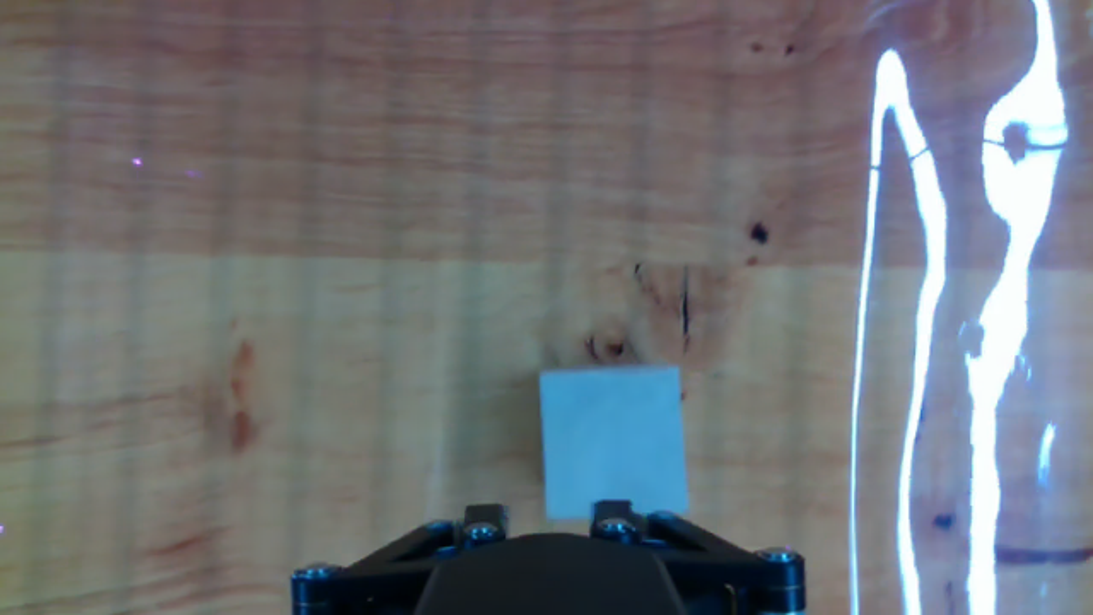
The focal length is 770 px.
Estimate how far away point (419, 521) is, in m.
0.38
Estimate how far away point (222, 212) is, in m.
0.38
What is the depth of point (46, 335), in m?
0.37
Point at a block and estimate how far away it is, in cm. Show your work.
Pixel: (608, 407)
Edge pixels: (544, 446), (684, 438)
Span in the image = sqrt((684 - 544)**2 + (446 - 438)**2) = 140 px
Real span ~ 5.8 cm
Depth = focal length * real span / span in the image = 770 * 5.8 / 140 = 31.9 cm
